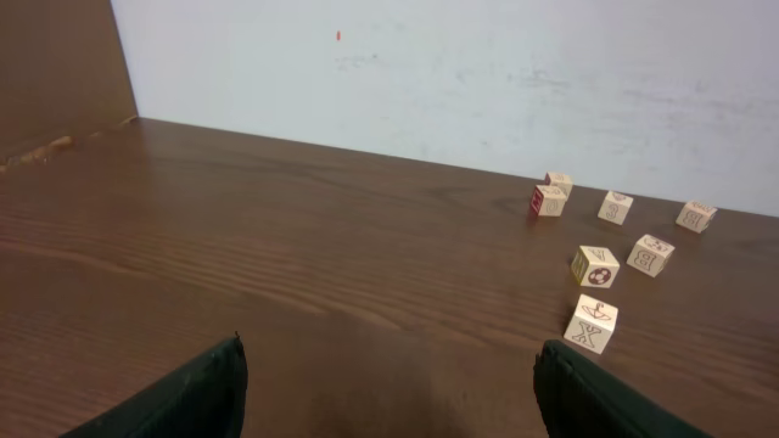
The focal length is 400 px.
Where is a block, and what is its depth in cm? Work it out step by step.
Position in the image: (593, 321)
Opposite edges: (583, 346), (601, 302)
Apparent size = √((601 − 583)² + (346 − 302)²) = 48 px
Physical size ≈ 3.8 cm
Distance = focal length × physical size ÷ apparent size = 400 × 3.8 ÷ 48 = 31.7 cm
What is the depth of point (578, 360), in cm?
8.0
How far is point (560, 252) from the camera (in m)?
0.436
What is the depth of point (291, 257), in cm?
39.0
